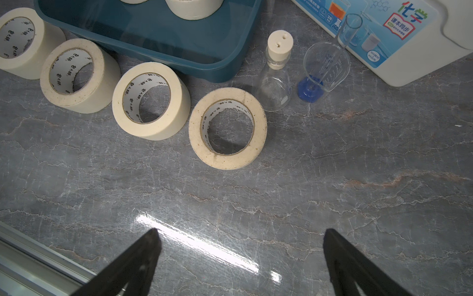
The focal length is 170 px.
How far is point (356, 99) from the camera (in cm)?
27.3
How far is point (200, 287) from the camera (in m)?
0.248
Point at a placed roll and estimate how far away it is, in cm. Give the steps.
Pixel: (225, 98)
Endpoints: (228, 87), (228, 169)
Apparent span = 169 − 87 = 82 px
Real span ≈ 11.6 cm
Depth = focal length × real span / apparent span = 170 × 11.6 / 82 = 24.0 cm
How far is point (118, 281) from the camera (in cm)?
6.7
